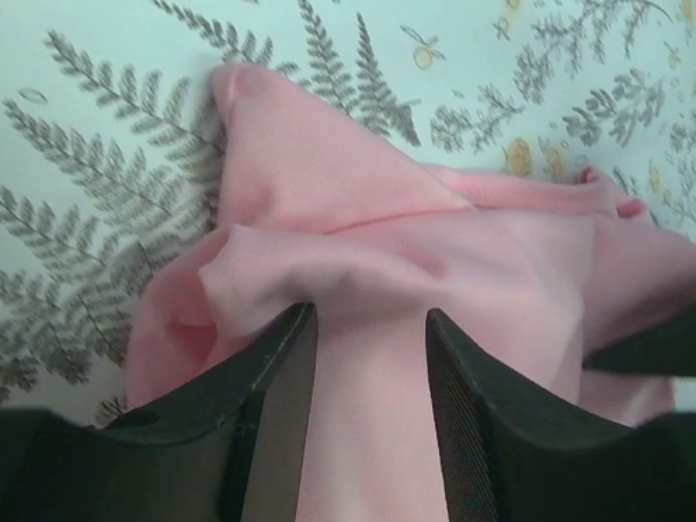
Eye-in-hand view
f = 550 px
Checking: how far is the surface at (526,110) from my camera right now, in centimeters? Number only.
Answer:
23.8
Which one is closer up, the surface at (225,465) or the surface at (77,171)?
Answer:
surface at (225,465)
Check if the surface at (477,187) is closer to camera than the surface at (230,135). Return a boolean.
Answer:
false
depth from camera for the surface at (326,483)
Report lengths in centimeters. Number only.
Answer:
16.8
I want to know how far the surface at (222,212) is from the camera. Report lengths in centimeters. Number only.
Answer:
15.5
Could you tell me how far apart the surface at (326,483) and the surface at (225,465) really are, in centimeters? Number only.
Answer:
11.5
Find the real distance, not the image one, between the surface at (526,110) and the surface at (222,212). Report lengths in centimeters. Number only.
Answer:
15.1
